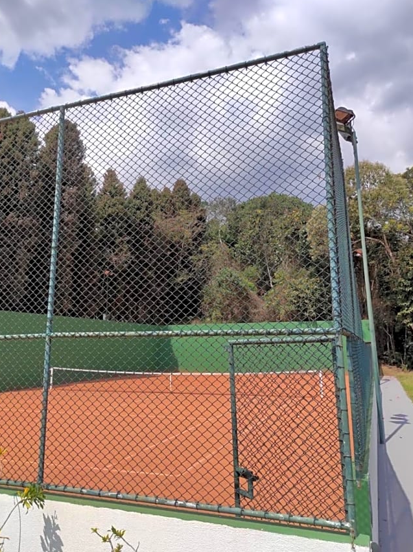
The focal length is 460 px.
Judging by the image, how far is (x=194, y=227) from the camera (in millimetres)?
4108

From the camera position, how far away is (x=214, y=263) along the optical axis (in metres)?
5.35

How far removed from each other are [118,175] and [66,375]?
10923mm

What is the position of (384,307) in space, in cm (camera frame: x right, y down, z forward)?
(668, 118, 1759)

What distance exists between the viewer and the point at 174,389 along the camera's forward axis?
12.2 m

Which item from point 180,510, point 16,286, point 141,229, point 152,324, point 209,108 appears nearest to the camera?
point 180,510

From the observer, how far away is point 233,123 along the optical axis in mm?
2270

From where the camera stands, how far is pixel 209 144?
2349mm

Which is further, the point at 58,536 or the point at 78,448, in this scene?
the point at 78,448

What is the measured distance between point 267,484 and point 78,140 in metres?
2.99

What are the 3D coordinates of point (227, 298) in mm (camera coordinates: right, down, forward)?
(262, 281, 5872)

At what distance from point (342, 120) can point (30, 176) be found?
3.61 meters

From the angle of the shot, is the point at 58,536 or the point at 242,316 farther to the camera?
the point at 242,316

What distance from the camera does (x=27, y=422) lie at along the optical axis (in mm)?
7606

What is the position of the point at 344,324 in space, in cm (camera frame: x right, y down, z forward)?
(61, 21, 205)

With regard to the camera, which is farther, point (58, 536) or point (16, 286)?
point (16, 286)

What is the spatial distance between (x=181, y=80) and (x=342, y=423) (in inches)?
69.9

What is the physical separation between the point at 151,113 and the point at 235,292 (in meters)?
3.28

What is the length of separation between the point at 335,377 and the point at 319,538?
57 centimetres

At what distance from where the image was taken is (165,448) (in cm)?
609

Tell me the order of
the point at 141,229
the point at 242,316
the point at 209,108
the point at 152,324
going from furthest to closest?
the point at 152,324 > the point at 141,229 > the point at 242,316 > the point at 209,108

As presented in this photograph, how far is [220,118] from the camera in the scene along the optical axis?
7.54 ft

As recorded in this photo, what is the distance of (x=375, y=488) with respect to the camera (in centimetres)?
308
